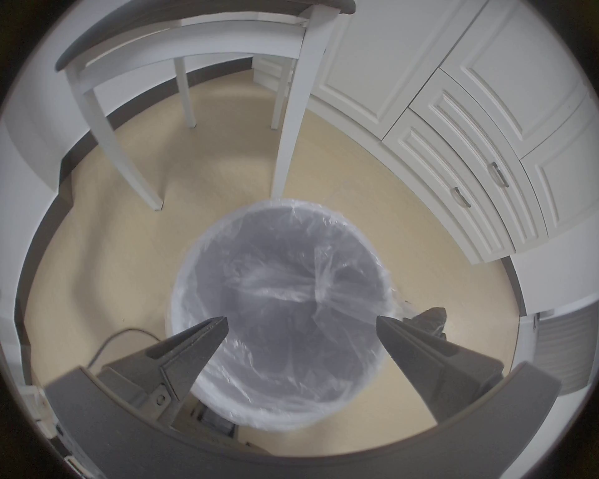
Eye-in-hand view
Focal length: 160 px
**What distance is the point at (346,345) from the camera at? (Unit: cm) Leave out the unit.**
17.4

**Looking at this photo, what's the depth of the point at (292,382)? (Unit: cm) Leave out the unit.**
14.1

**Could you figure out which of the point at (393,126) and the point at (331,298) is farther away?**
point at (393,126)

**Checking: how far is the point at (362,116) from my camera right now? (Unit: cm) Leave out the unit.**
53.5

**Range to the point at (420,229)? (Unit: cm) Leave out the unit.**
56.6

